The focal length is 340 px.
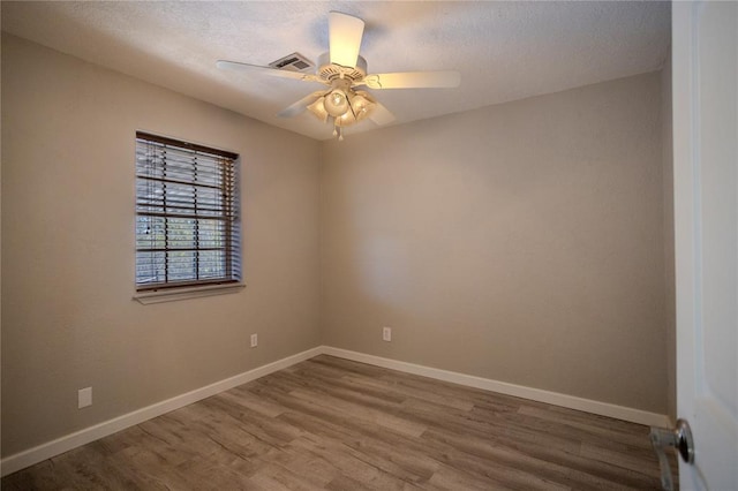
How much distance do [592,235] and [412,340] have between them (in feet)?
5.98

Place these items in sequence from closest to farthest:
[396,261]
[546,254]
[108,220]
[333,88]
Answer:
[333,88], [108,220], [546,254], [396,261]

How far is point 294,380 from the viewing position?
3.22 metres

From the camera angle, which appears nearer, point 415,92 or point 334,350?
point 415,92

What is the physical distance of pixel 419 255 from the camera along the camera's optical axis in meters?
3.38

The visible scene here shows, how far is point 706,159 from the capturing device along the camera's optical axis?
0.59 metres

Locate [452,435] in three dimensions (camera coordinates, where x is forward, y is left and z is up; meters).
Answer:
(2.29, -0.56, -1.27)

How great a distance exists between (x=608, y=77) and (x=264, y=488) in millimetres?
3456

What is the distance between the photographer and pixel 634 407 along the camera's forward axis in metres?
2.44

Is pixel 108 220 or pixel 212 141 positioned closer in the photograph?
pixel 108 220

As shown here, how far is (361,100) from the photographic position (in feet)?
6.64

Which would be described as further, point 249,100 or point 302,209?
point 302,209

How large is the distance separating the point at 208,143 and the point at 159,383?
1.95 m

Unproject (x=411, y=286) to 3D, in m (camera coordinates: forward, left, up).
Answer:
(3.43, -0.42, -0.41)

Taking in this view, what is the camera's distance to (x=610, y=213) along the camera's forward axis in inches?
99.0

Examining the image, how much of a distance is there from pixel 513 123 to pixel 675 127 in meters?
2.40

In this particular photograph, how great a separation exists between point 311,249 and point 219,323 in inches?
51.6

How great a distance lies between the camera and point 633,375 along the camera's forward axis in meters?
2.44

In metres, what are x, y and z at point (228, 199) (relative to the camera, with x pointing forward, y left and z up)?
(3.14, 1.28, 0.42)

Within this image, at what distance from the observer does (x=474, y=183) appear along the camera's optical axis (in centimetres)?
307

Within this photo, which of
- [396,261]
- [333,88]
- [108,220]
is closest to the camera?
[333,88]

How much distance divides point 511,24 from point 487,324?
2232 mm

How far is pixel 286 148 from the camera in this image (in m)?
3.63
